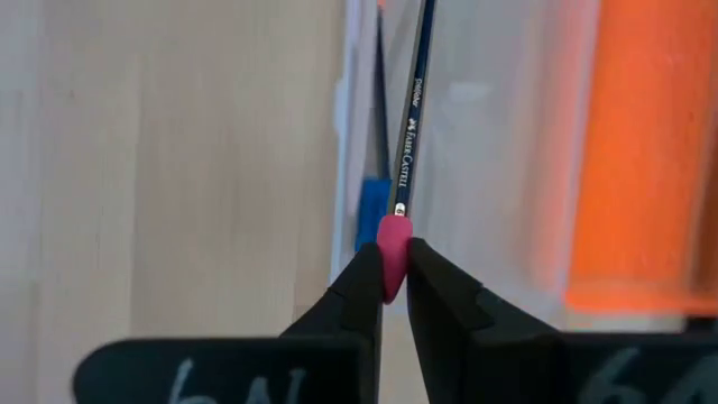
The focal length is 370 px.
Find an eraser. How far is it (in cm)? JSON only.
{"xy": [395, 226], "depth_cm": 10.4}
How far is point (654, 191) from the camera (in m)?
0.254
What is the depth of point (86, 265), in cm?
20.2
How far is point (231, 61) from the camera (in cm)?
20.4
